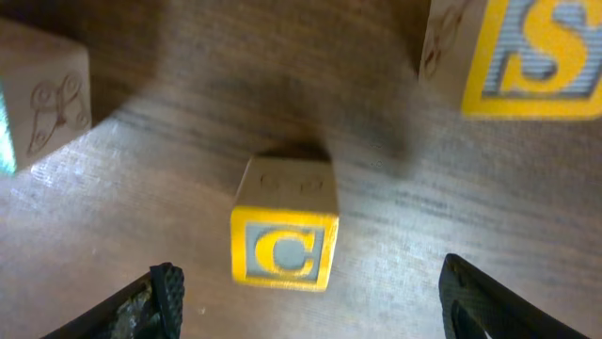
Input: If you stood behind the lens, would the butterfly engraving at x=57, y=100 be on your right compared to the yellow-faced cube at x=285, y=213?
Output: no
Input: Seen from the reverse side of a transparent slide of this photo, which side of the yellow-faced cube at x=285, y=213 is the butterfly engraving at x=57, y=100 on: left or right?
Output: right
